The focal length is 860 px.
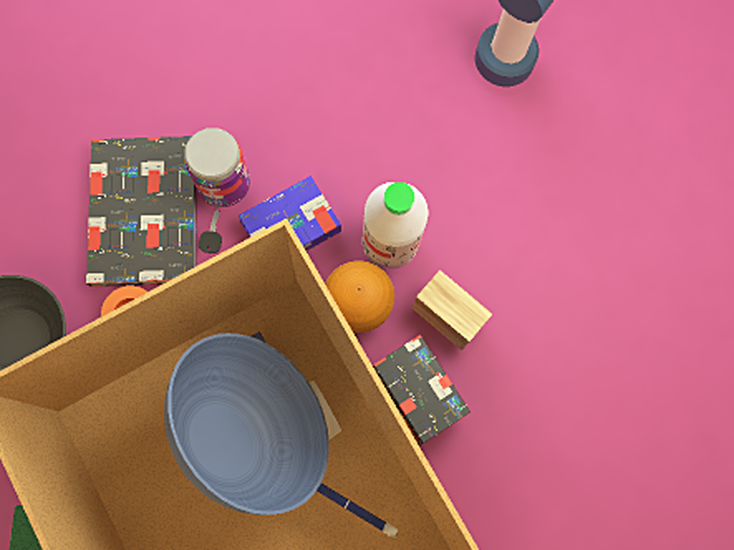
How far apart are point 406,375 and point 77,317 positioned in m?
0.38

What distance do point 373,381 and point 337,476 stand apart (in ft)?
0.72

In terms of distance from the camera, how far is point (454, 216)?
1.00m

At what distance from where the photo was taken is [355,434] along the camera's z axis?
0.94 metres

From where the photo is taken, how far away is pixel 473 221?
3.286 ft

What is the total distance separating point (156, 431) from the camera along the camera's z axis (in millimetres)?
933

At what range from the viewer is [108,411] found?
0.94 meters

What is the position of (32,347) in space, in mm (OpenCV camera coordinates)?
(-366, 78, 949)

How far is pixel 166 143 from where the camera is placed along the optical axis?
3.263ft

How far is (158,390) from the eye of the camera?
943 mm

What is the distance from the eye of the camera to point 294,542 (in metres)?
0.91

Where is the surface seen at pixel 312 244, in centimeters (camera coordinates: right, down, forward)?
(-6.2, -3.5, 97.3)
